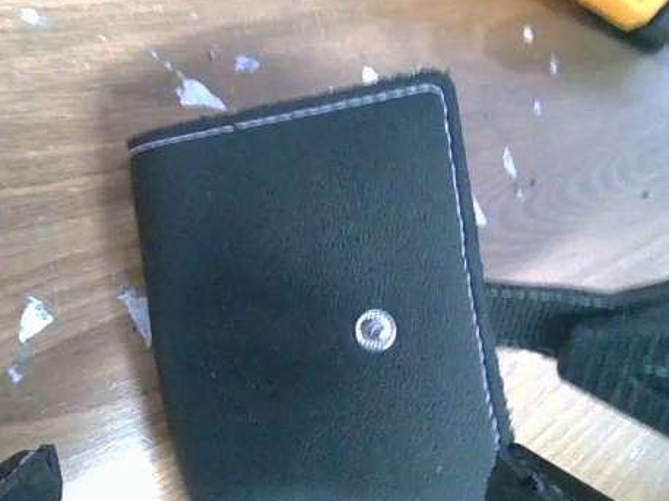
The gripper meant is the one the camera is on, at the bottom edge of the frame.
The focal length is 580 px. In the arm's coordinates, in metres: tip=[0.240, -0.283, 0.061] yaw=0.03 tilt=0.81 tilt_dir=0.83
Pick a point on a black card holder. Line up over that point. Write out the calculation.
Black card holder: at (325, 349)
Where the gripper would land: (145, 441)
Gap right in the image ~ 0.026 m
Gap up in the image ~ 0.021 m
Image right, in the arm's axes = (cos(yaw), sin(yaw)) = (cos(0.03), sin(0.03)) = (1.000, 0.030)
Image up, in the arm's axes = (-sin(yaw), cos(yaw)) = (-0.030, 1.000)
Move = gap right * image right + gap up * image up = 0.026 * (1.000, 0.030) + 0.021 * (-0.030, 1.000) = (0.025, 0.022) m
Target = tip + move = (0.240, -0.283) + (0.025, 0.022) = (0.265, -0.261) m
Length of the move = sqrt(0.025**2 + 0.022**2) = 0.033 m
Lined up before moving (within 0.02 m)? 0.033 >= 0.02, so no
